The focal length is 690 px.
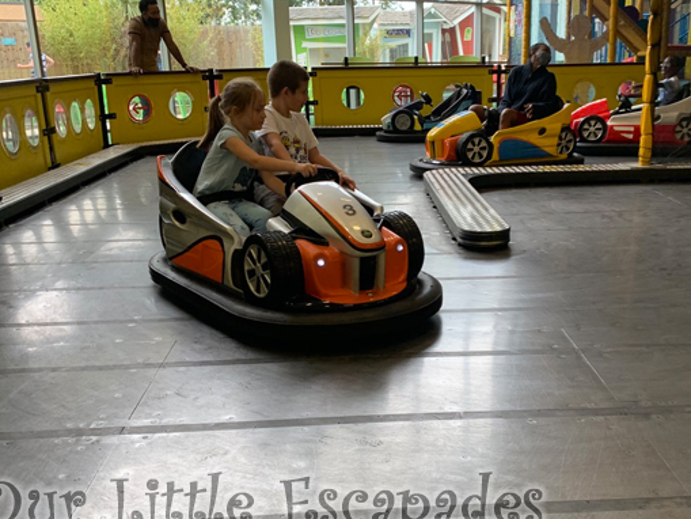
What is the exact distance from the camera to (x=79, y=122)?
675 cm

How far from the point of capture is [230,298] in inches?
100

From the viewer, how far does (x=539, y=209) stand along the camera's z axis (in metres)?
4.58

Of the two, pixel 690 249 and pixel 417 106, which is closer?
pixel 690 249

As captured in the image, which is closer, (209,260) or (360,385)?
(360,385)

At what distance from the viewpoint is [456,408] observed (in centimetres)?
195

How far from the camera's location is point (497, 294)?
9.54 feet

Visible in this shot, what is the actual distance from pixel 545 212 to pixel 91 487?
139 inches

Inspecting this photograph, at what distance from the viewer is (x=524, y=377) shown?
214cm

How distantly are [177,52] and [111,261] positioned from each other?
4.60 m

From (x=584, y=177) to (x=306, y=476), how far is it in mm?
4483

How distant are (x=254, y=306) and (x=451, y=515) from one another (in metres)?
1.15

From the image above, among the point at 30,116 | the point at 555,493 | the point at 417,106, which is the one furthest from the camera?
the point at 417,106

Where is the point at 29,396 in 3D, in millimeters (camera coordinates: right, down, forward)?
(-947, 408, 2068)

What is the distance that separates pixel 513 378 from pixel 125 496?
3.83ft

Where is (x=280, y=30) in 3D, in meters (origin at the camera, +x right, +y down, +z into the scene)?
(-1.03, -3.63, 10.90)

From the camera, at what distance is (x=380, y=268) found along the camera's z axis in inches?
94.7

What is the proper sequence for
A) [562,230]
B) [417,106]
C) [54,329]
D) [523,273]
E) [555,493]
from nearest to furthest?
[555,493] → [54,329] → [523,273] → [562,230] → [417,106]

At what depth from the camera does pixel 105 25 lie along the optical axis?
9209 mm

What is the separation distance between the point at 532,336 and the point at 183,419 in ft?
4.08

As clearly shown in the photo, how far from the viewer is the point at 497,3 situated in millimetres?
15033

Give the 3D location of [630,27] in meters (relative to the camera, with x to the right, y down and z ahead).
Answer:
(4.38, -3.56, 10.64)

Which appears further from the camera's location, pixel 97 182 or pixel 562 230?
pixel 97 182
